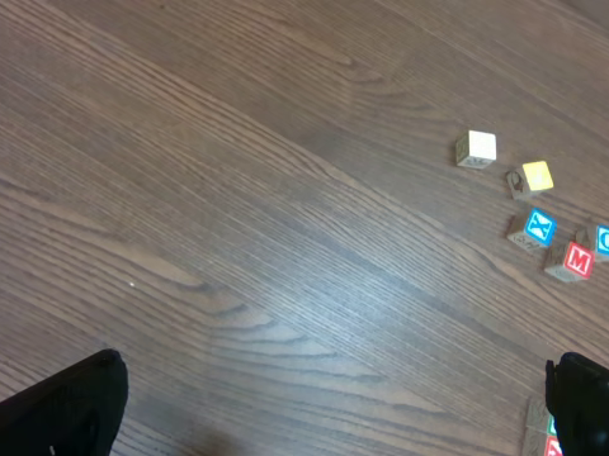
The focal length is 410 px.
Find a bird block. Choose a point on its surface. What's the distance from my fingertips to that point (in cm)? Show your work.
Where the fingertips would meet: pixel (331, 374), depth ~ 9.5 cm
Bird block: pixel (476, 147), depth ~ 42.1 cm
Ahead = object depth - fingertip depth = 42.1 - 9.5 = 32.6 cm
Right of the fingertips ~ 14.5 cm
Down from the fingertips ~ -11.7 cm
Total distance = sqrt(ahead**2 + right**2 + down**2) = sqrt(32.6**2 + 14.5**2 + (-11.7)**2) = 37.5 cm
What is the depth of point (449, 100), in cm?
46.6
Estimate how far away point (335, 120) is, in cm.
43.0
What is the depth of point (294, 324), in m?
0.375
